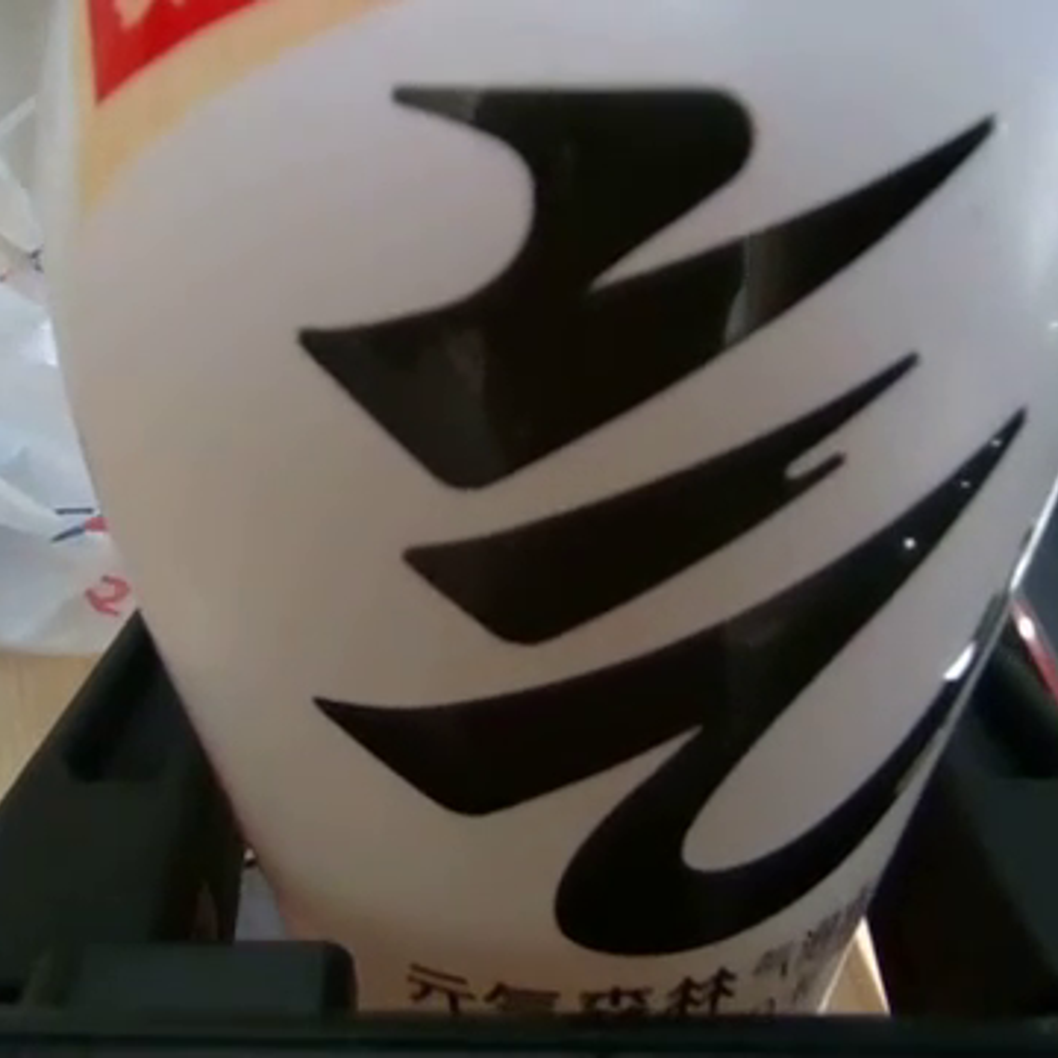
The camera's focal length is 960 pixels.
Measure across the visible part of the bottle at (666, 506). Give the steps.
Real span ≈ 6.2 cm
Endpoints: (107, 506), (1041, 506)
Apparent span = 1041 - 107 = 934 px
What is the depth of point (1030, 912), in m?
0.067
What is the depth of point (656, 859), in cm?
6.8
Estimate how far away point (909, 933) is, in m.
0.082
